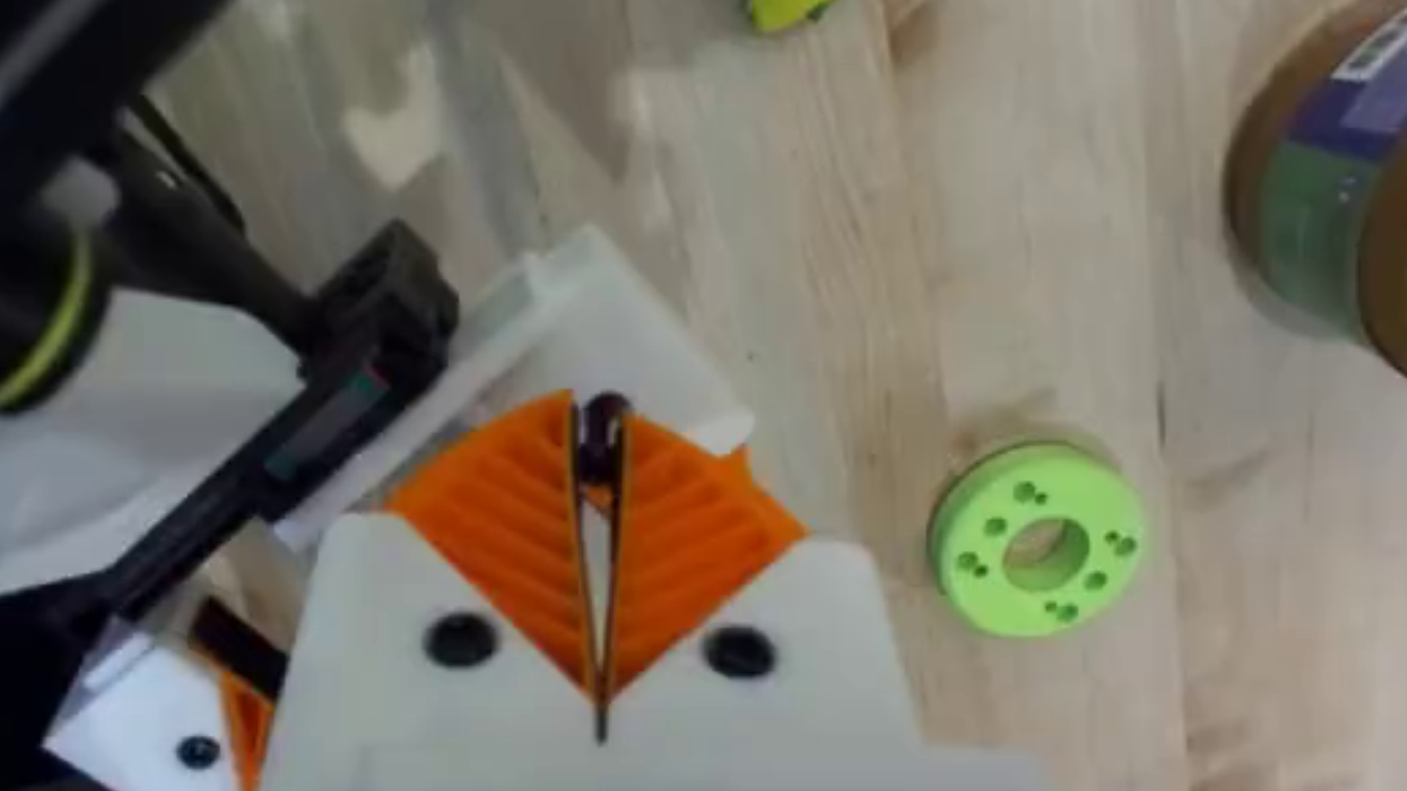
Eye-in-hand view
<question>To pick up the green perforated disc, how wide is it across?
A: 174 millimetres
B: 86 millimetres</question>
<answer>B: 86 millimetres</answer>
<question>Let me know the depth of the green perforated disc.
A: 141 millimetres
B: 441 millimetres
C: 207 millimetres
D: 302 millimetres</question>
<answer>B: 441 millimetres</answer>
